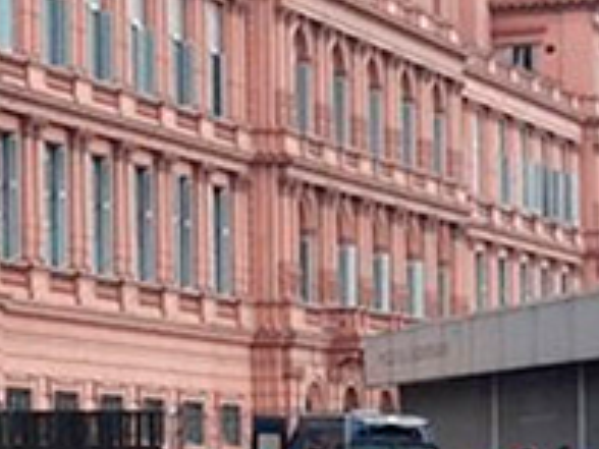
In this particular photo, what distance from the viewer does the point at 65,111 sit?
73865mm

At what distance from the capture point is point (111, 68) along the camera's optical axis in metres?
77.0

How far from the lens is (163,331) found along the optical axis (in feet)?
259

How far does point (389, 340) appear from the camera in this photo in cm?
7193

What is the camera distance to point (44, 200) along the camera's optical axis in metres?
73.1

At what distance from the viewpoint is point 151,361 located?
7854 centimetres

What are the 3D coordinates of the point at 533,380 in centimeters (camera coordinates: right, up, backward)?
(445, -297, -6245)

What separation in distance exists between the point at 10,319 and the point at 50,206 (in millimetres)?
4174

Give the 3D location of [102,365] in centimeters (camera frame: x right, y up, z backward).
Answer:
(-457, -326, -7568)

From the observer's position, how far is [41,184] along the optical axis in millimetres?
72965

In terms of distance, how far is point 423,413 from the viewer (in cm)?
7022

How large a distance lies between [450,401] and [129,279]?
1202cm

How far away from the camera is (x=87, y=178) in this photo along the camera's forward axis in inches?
2975

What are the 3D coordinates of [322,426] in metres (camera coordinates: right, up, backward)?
(0.42, -3.69, -59.92)
